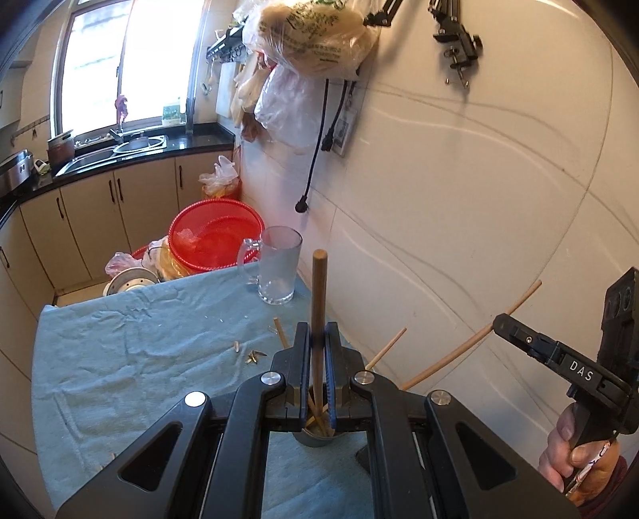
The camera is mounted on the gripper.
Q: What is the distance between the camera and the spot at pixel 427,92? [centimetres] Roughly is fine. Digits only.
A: 31
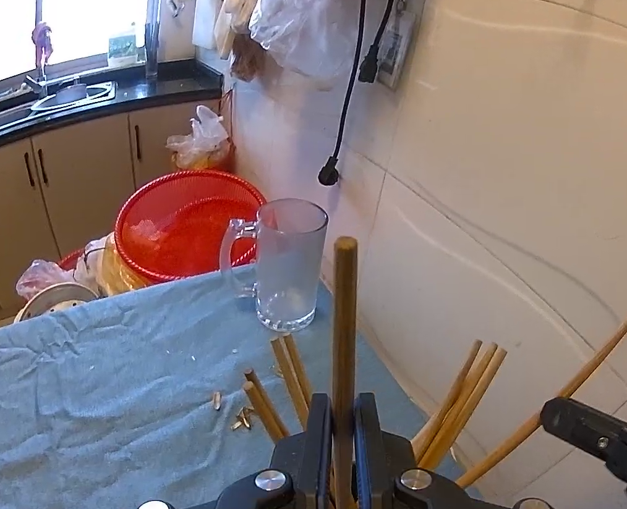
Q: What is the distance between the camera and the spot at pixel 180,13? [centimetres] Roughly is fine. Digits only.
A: 134
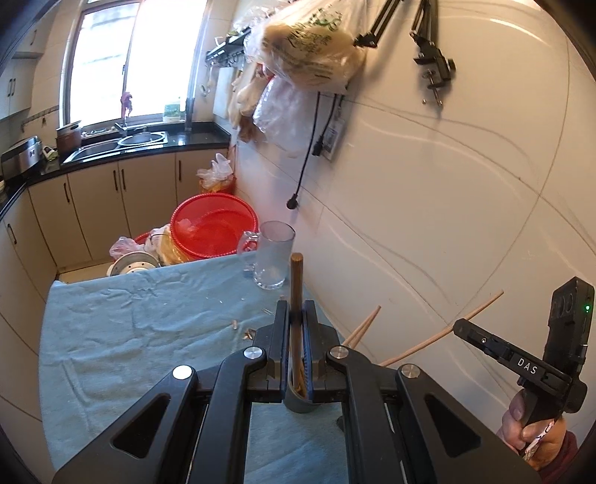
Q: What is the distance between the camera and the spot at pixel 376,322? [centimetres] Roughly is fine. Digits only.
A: 54
